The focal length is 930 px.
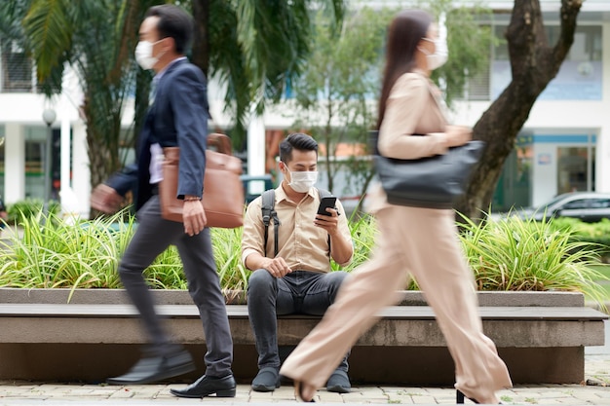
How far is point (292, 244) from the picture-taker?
207 inches

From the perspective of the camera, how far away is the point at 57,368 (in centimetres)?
565

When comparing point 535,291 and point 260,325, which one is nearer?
point 260,325

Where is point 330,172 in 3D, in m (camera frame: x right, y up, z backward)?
(0.94, 1.10, -33.69)

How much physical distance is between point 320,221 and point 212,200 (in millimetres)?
865

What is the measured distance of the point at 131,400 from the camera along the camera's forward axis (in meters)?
4.77

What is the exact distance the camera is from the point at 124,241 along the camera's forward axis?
20.4 feet

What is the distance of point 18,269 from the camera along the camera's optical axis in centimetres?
613

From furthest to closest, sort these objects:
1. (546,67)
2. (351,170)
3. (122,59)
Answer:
(351,170), (122,59), (546,67)

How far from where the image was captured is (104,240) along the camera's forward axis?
627 centimetres

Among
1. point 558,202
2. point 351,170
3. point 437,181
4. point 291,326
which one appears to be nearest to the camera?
point 437,181

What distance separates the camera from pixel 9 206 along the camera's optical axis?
35281mm

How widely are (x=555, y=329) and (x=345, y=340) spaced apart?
6.60 feet

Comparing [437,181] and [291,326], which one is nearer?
[437,181]

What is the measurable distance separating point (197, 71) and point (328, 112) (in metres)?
28.4

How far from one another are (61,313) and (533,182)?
37.4m

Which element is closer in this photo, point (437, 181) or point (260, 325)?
point (437, 181)

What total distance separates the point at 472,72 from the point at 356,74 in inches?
168

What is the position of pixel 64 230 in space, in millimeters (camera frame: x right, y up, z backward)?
(-1670, -190, -6438)

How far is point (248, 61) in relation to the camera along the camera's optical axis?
12.7 m

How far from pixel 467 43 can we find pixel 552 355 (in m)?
27.3

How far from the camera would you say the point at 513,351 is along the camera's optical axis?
5.71 metres

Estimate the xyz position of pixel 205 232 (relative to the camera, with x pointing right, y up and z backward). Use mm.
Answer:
(-490, -144, -4547)
